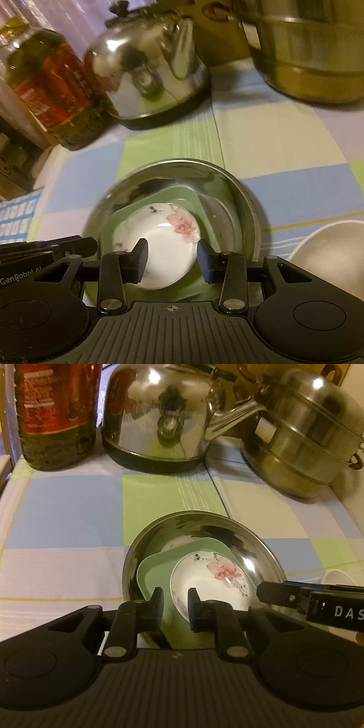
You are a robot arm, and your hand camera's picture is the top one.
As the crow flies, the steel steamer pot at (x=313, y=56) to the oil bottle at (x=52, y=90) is 44.4 cm.
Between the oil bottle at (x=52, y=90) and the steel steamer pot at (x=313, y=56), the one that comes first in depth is the steel steamer pot.
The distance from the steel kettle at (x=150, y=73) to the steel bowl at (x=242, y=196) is 24.3 cm.
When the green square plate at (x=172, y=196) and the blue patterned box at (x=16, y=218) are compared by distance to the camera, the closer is the green square plate.
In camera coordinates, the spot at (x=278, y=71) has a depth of 26.9 cm.
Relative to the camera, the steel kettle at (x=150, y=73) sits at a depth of 30.5 cm.
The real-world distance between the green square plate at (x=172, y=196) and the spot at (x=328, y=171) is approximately 20.0 cm.
